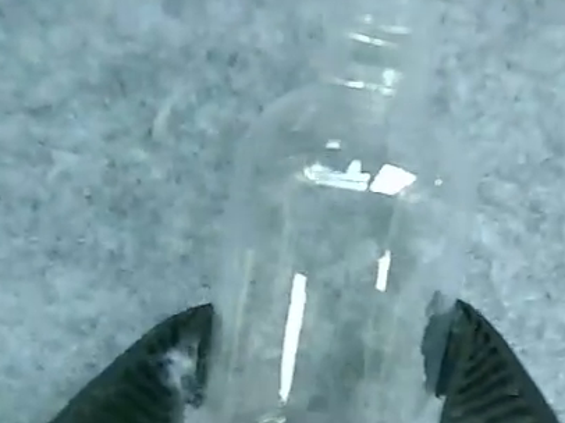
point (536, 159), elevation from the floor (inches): 0.0
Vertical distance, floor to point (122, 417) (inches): 1.6
